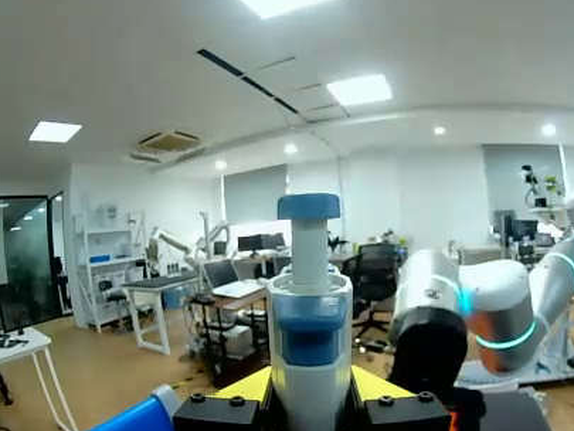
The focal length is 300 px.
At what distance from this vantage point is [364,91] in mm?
2932

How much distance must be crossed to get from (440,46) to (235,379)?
10.540 feet

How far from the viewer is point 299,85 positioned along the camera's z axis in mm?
2890

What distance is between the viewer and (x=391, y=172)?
16.605ft

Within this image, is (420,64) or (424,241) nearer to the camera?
(420,64)

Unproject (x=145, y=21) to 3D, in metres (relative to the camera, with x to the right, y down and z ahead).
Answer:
(-0.964, -1.339, 1.560)

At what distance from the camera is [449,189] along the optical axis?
464.0 centimetres

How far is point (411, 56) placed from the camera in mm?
2230

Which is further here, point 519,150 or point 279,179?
point 279,179

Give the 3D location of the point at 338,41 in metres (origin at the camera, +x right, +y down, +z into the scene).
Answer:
(0.373, -1.405, 2.099)

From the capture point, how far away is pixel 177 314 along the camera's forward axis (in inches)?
172.59

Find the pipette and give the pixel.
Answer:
(308, 314)

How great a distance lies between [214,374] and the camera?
84.49 inches

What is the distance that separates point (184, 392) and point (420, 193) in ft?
15.079

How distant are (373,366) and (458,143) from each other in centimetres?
413.4

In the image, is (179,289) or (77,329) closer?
(77,329)

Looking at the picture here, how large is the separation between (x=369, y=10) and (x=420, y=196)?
12.389 feet

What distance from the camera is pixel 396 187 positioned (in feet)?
16.471
